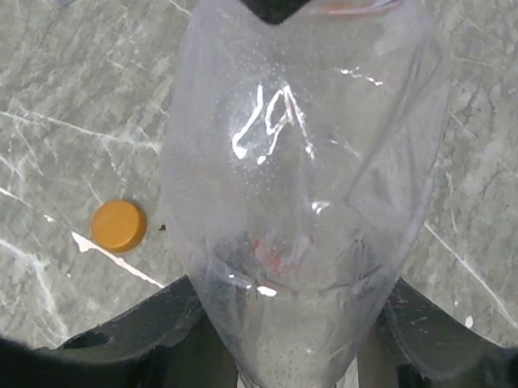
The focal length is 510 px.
**Would a 9cm slot accommodate the orange round plastic cap located at (119, 220) widthwise?**
Yes.

**Please report the distance between the lens and the orange round plastic cap located at (119, 220).**
About 38.9cm.

